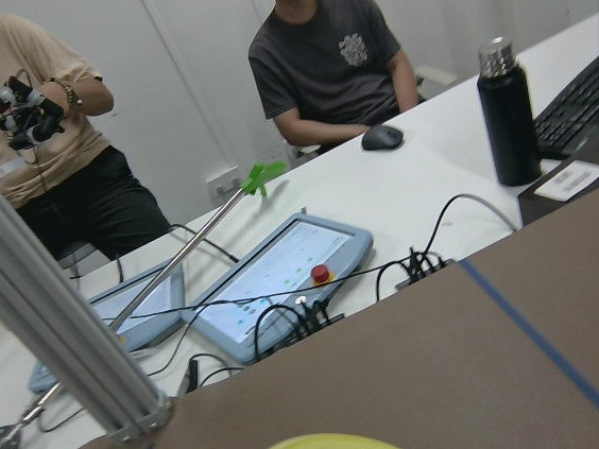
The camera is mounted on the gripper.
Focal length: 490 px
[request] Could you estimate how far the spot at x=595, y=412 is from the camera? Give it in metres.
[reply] 0.375
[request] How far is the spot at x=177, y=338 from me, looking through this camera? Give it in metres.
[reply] 0.838
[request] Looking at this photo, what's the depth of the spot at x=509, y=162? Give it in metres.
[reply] 0.786
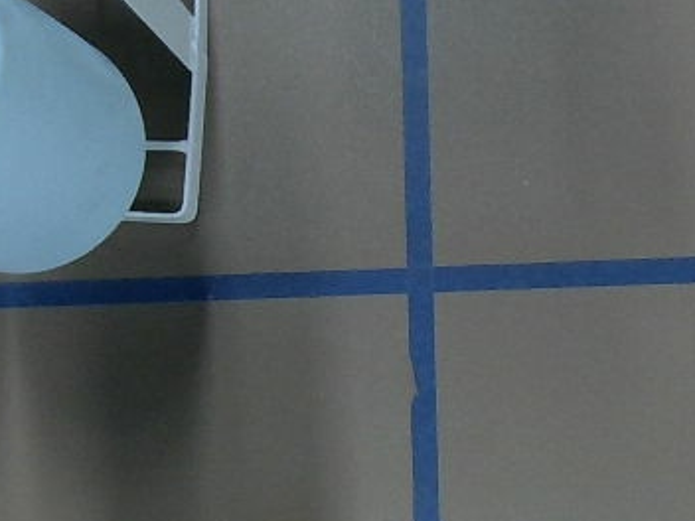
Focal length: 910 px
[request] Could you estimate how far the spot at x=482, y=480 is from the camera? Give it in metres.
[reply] 0.337
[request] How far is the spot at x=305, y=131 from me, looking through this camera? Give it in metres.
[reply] 0.355
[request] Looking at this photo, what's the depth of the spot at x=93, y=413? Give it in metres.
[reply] 0.354
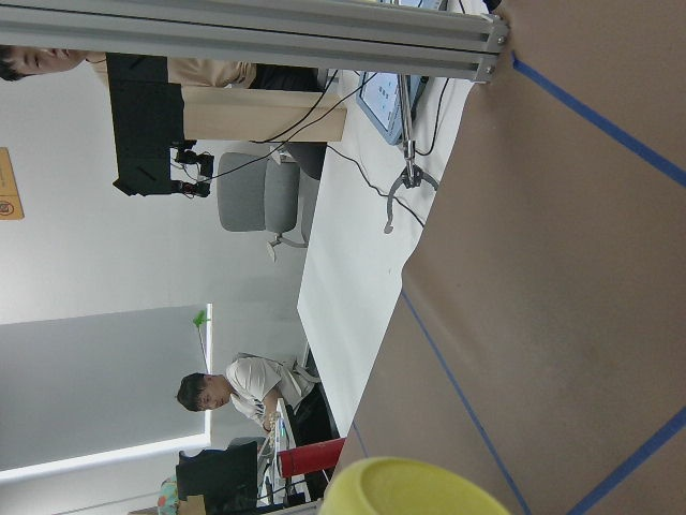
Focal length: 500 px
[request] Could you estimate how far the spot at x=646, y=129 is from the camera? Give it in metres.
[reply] 0.402
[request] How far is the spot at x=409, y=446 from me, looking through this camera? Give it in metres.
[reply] 0.833
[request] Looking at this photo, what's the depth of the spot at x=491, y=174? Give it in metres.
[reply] 0.586
